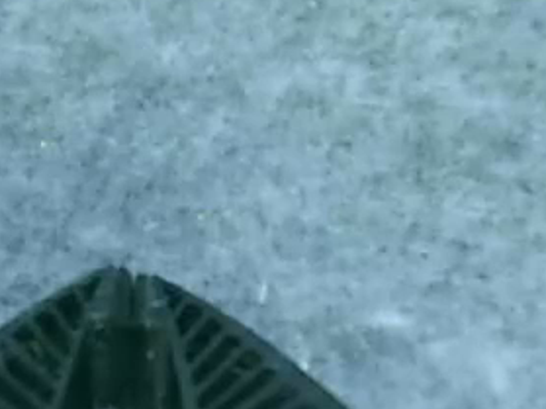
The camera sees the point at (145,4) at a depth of 0.123 m.
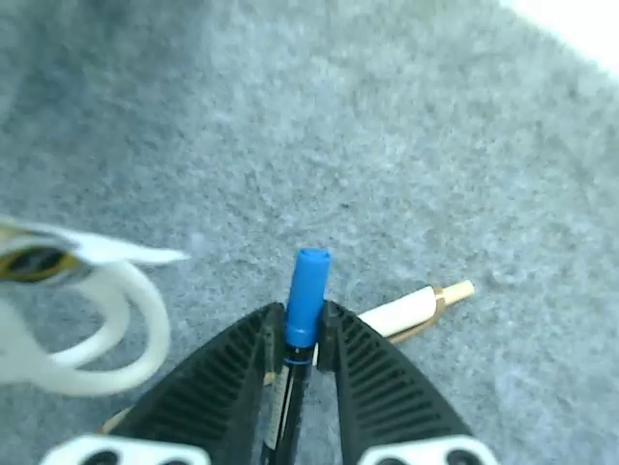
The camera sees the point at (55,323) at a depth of 0.164 m.
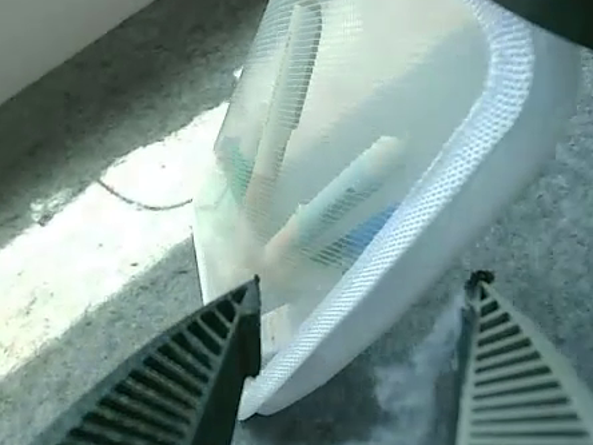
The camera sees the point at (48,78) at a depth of 0.452 m.
